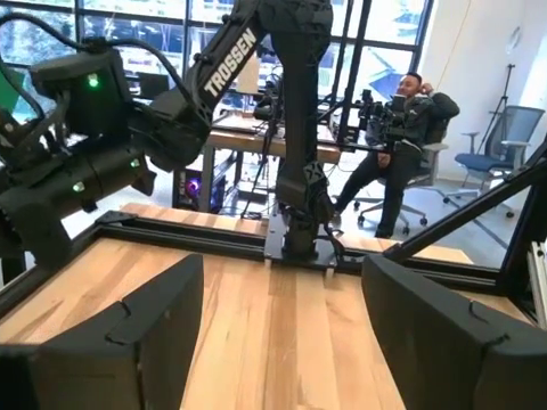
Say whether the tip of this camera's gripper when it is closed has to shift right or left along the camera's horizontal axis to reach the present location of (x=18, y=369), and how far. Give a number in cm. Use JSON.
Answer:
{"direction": "left", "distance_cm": 2.8}

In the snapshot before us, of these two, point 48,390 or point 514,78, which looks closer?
point 48,390

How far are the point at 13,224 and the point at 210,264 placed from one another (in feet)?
1.209

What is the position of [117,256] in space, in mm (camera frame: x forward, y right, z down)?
(596, -258, 86)

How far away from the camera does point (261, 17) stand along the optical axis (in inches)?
17.64

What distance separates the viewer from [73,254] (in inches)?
22.23

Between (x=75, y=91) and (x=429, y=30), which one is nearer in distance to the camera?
(x=75, y=91)

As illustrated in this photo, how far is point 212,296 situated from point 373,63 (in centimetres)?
413.9

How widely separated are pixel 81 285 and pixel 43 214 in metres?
0.268

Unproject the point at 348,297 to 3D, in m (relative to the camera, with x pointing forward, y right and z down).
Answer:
(0.578, 0.115, 0.144)

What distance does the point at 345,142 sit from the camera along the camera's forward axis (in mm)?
1973

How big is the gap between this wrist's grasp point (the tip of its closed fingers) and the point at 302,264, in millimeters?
531

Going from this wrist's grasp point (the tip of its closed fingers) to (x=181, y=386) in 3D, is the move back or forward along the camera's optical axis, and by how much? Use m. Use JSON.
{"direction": "back", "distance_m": 0.026}

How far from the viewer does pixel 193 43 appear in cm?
383.2

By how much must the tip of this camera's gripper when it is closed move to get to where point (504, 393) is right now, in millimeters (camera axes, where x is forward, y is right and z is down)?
(-52, 31, 9)

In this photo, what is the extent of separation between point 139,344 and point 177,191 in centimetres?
248.0

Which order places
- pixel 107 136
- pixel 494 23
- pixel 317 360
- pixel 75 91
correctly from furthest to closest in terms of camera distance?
pixel 494 23 → pixel 317 360 → pixel 107 136 → pixel 75 91

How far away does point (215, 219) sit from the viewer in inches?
30.87

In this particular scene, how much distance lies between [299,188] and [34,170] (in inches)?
15.04

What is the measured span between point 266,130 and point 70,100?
1667 millimetres

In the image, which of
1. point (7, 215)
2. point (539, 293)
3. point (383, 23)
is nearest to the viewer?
point (7, 215)

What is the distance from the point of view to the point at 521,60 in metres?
3.515

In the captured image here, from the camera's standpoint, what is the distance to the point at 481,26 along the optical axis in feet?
11.684

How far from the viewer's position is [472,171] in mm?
3585

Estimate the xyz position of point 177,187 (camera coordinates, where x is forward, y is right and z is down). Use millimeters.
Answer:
(2450, -649, -118)

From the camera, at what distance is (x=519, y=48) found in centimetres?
349.6
